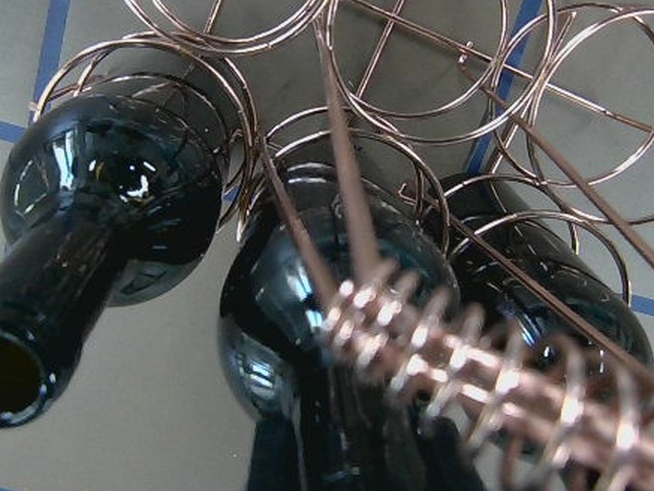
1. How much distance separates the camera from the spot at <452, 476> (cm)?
13 cm
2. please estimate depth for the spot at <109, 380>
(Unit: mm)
429 mm
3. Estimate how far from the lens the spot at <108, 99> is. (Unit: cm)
22 cm
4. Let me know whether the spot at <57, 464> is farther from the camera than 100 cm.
nope
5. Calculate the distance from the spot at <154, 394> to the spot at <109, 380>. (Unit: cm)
3 cm
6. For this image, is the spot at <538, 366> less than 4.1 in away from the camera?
nope
